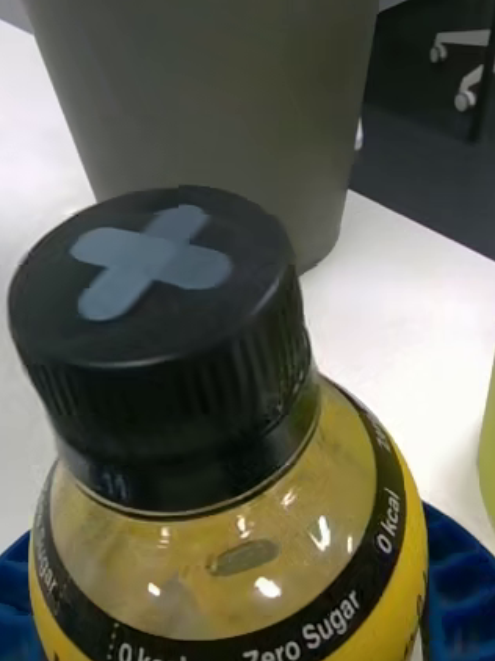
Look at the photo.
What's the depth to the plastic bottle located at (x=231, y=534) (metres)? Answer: approx. 0.088 m
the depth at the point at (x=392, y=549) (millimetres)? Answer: approx. 98 mm
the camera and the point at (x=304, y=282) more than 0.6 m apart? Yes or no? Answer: no
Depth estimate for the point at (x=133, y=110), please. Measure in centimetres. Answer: approx. 28.3 cm
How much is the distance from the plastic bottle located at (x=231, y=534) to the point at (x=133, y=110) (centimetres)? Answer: approx. 24.0 cm
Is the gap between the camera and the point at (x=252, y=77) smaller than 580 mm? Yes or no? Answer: yes
